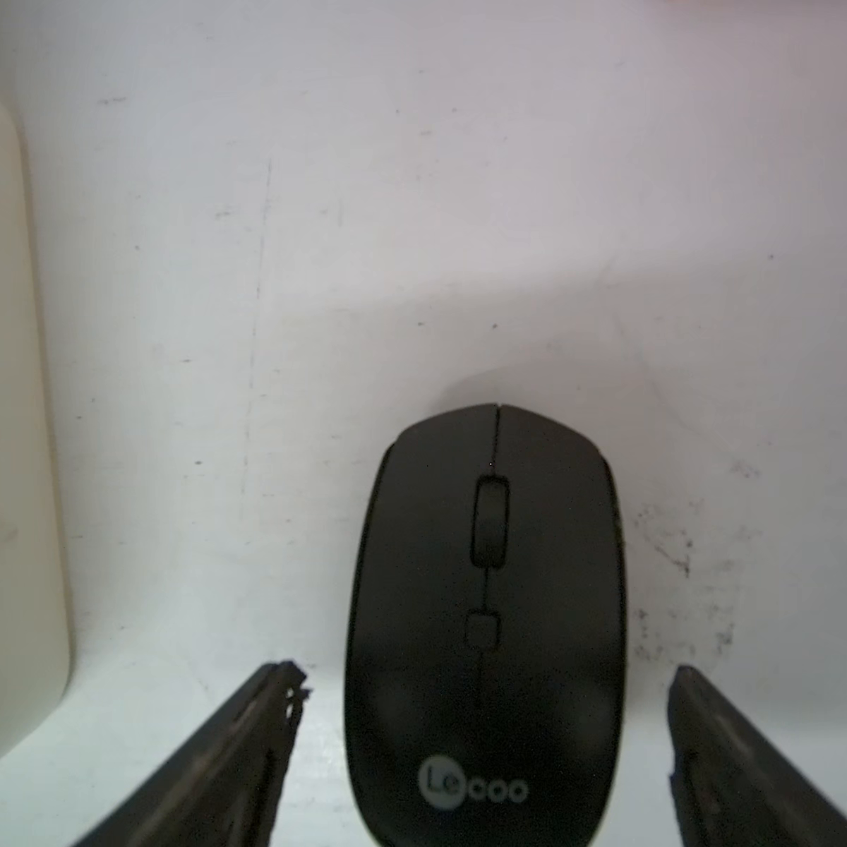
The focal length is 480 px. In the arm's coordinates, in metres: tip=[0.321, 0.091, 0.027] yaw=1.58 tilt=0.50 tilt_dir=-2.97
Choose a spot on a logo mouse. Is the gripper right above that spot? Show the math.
Logo mouse: pixel (446, 786)
Going straight down, the gripper lands at: (468, 692)
Error right in the image ≈ -0.003 m
Error up in the image ≈ -0.013 m
Image right, in the arm's axes = (cos(yaw), sin(yaw)) = (cos(1.58), sin(1.58)) = (-0.009, 1.000)
Image up, in the arm's axes = (-sin(yaw), cos(yaw)) = (-1.000, -0.009)
Move = error right × image right + error up × image up = -0.003 × (-0.009, 1.000) + (-0.013) × (-1.000, -0.009) = (0.013, -0.003) m
Target = tip + move = (0.321, 0.091) + (0.013, -0.003) = (0.334, 0.088) m
Length of the move = √(0.013² + (-0.003)²) = 0.013 m
Lined up (within 0.02 m)? 0.013 < 0.02, so yes
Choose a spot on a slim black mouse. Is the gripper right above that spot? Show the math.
Slim black mouse: pixel (488, 610)
Going straight down, the gripper lands at: (468, 692)
Error right in the image ≈ 0.004 m
Error up in the image ≈ 0.017 m
Image right, in the arm's axes = (cos(yaw), sin(yaw)) = (cos(1.58), sin(1.58)) = (-0.009, 1.000)
Image up, in the arm's axes = (-sin(yaw), cos(yaw)) = (-1.000, -0.009)
Move = error right × image right + error up × image up = 0.004 × (-0.009, 1.000) + 0.017 × (-1.000, -0.009) = (-0.017, 0.004) m
Target = tip + move = (0.321, 0.091) + (-0.017, 0.004) = (0.304, 0.095) m
Length of the move = √((-0.017)² + 0.004²) = 0.017 m
Lined up (within 0.02 m)? 0.017 < 0.02, so yes
